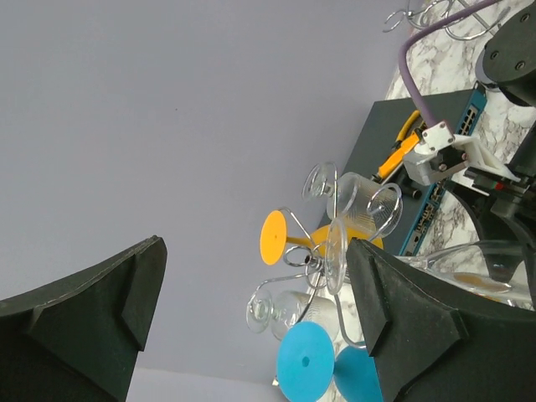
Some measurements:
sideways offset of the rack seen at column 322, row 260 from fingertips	0.065 metres right
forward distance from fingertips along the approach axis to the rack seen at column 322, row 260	0.110 metres
